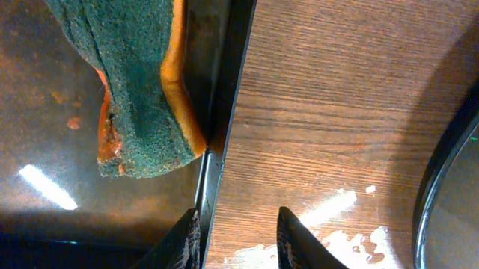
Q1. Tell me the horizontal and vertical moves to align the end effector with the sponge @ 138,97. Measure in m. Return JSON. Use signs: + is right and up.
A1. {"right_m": -0.046, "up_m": 0.038}

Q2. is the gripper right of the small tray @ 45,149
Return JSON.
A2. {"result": true}

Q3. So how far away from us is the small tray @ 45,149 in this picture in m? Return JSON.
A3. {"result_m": 0.147}

